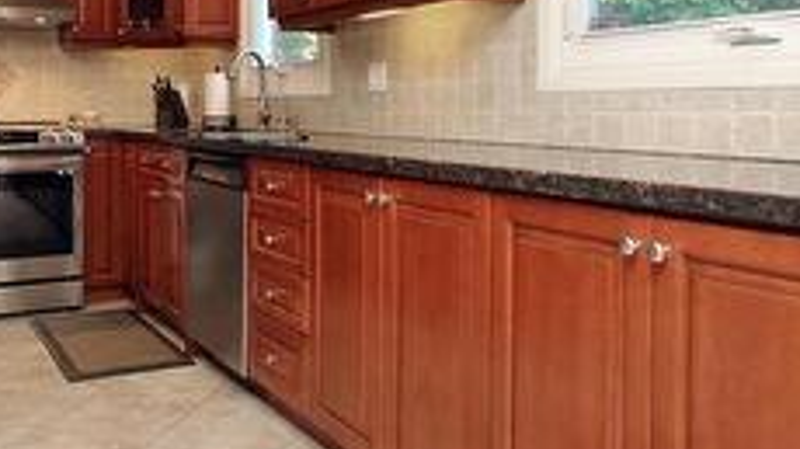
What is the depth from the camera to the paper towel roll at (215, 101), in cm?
415.2
